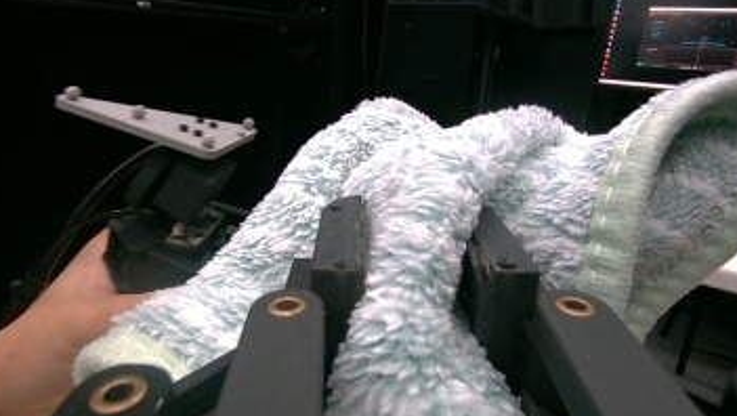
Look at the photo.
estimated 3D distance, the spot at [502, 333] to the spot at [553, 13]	231 centimetres
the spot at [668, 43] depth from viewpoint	162 centimetres
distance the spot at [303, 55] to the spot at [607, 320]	170 centimetres
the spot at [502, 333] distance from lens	8 centimetres
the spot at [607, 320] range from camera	7 centimetres
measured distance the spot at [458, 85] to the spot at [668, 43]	75 centimetres
